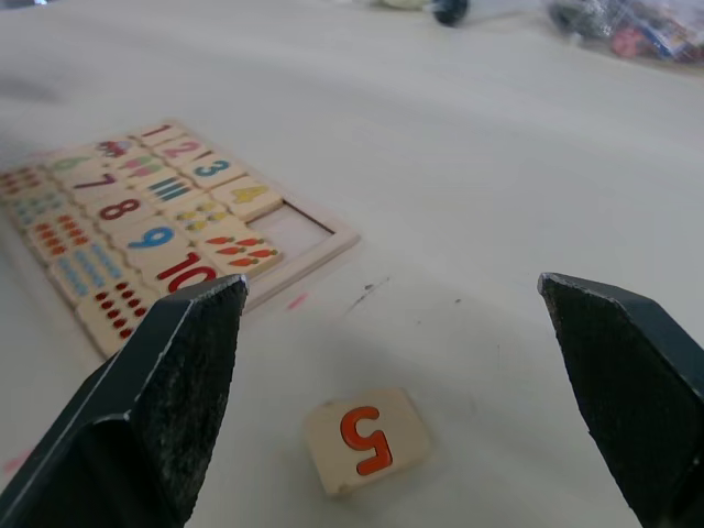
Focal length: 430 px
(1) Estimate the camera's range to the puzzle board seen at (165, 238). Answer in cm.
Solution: 21
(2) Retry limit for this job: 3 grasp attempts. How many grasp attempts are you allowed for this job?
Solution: 3 attempts
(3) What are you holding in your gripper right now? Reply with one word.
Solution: Nothing
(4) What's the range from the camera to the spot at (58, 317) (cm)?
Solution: 17
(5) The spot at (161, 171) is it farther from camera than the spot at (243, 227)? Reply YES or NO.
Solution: YES
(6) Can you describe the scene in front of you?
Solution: A wooden number puzzle with printed tiles lies on a white surface, with one empty slot in its frame. A loose tile with a number on it sits between two dark gripper fingers. Some blurry items, including what looks like a clear plastic bag of colorful things, are in the background.
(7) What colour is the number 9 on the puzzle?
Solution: Blue
